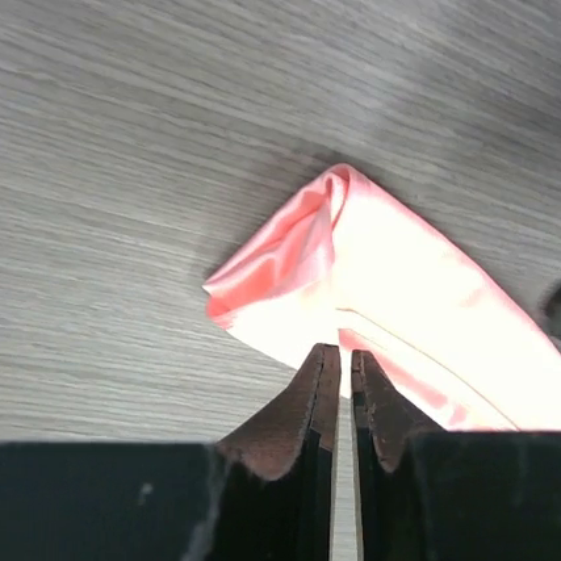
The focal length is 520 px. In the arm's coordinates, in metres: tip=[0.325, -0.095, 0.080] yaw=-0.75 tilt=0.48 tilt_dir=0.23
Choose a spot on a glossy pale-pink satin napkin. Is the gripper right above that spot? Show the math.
Glossy pale-pink satin napkin: pixel (346, 268)
Where the gripper would land: (306, 280)
Gap right in the picture ≈ 0.018 m
Gap up in the picture ≈ -0.002 m
Picture right, in the arm's axes = (cos(yaw), sin(yaw)) = (cos(-0.75), sin(-0.75)) = (0.732, -0.682)
Picture up, in the arm's axes = (-sin(yaw), cos(yaw)) = (0.682, 0.732)
Move = gap right × picture right + gap up × picture up = 0.018 × (0.732, -0.682) + (-0.002) × (0.682, 0.732) = (0.012, -0.014) m
Goal = tip + move = (0.325, -0.095) + (0.012, -0.014) = (0.337, -0.109) m
Distance to move = √(0.012² + (-0.014)²) = 0.018 m
Lined up (within 0.02 m)? 0.018 < 0.02, so yes
